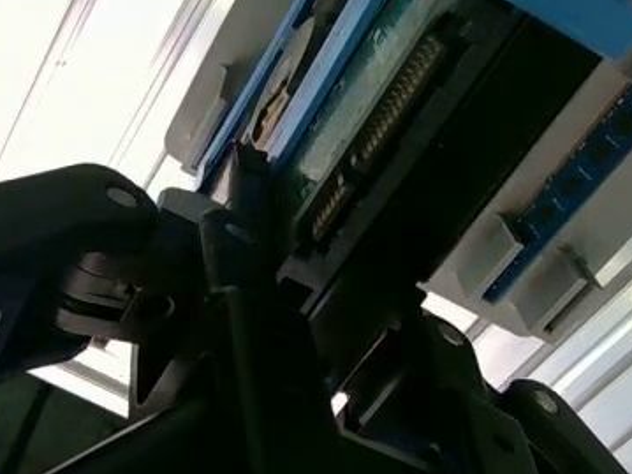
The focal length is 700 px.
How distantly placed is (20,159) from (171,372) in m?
0.246

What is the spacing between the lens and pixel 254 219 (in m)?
0.131

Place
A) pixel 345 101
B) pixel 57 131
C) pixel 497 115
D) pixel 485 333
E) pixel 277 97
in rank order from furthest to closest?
1. pixel 485 333
2. pixel 57 131
3. pixel 277 97
4. pixel 345 101
5. pixel 497 115

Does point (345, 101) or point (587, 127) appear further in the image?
point (587, 127)

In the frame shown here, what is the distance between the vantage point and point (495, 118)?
109 millimetres

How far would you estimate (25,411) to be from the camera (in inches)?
51.40

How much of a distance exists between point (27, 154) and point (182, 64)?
84 millimetres

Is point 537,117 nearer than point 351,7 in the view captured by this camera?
Yes

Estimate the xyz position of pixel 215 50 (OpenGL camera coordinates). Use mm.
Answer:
(-41, 76, -286)

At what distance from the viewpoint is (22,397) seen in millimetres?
1349

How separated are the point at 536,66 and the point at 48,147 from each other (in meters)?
0.254

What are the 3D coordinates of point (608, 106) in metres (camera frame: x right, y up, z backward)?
(0.121, 0.054, -0.302)

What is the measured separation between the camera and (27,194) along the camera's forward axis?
96 millimetres

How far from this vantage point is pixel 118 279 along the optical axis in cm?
10.5

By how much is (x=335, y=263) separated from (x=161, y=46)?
0.660ft

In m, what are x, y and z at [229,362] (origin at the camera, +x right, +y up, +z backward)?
(-0.011, -0.015, -0.085)

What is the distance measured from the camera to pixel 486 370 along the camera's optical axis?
14.92 inches

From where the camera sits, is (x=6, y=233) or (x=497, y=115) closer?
(x=6, y=233)

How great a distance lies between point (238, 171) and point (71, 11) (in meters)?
0.176

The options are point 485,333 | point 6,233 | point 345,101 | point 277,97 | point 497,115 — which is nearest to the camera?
point 6,233

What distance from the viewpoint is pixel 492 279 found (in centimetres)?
31.6

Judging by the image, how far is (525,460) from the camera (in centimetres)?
9.4

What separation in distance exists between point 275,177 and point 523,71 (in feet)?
0.201
